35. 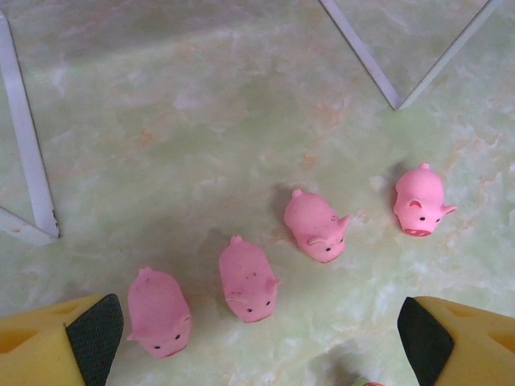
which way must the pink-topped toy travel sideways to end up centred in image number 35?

left

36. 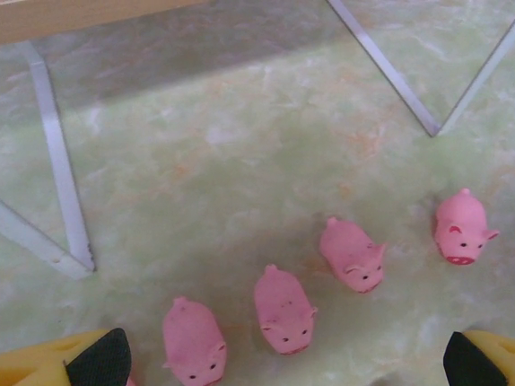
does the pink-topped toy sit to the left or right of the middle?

right

